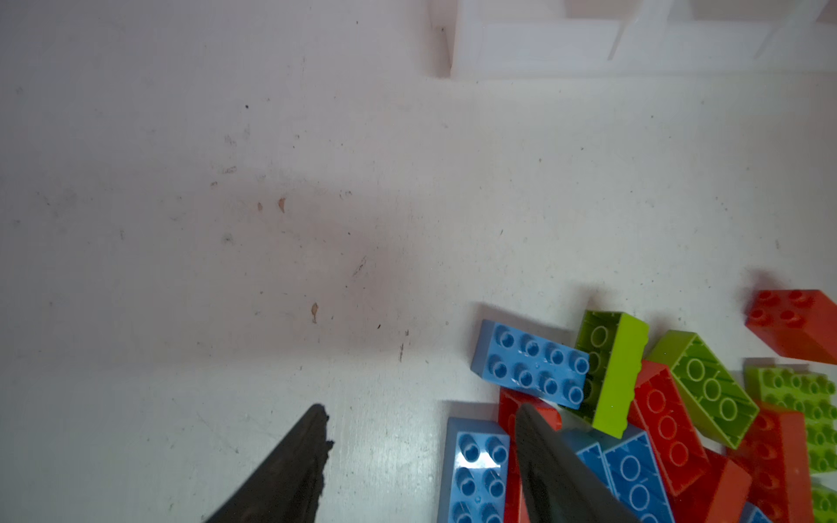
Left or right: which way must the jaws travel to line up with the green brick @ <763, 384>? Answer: It's right for the green brick @ <763, 384>.
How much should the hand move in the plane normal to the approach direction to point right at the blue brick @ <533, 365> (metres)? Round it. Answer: The sideways and vertical offset from the gripper's axis to the blue brick @ <533, 365> is 0.07 m to the right and 0.04 m down.
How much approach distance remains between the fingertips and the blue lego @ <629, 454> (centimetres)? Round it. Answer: Around 4 cm to go.
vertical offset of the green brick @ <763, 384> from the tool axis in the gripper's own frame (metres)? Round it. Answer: For the arm to point straight at the green brick @ <763, 384>, its up/down shift in the gripper frame is 0.08 m down.
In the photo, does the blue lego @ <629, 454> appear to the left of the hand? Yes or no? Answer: no
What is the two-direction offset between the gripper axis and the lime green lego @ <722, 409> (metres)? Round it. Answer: Move the gripper 0.20 m to the right and 0.09 m down.
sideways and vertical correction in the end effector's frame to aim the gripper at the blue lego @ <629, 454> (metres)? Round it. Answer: In the tool frame, pointing the fingers straight at the blue lego @ <629, 454> calls for a shift of 0.13 m to the right and 0.09 m down.
